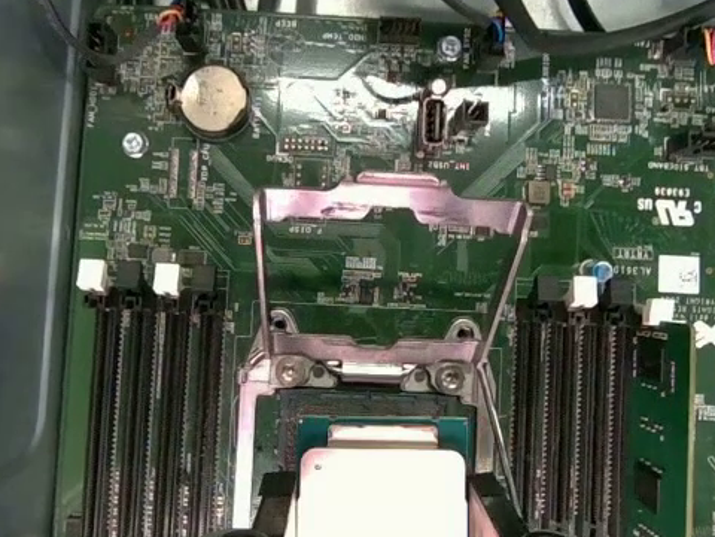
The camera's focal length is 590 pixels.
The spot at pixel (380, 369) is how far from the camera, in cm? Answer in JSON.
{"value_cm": 17}

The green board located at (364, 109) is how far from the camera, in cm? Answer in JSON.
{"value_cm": 18}

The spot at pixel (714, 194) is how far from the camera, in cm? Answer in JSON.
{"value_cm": 18}

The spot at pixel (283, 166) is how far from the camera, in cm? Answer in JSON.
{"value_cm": 18}

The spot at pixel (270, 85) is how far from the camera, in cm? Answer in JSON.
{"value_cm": 18}

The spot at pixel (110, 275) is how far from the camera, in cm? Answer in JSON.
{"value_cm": 16}

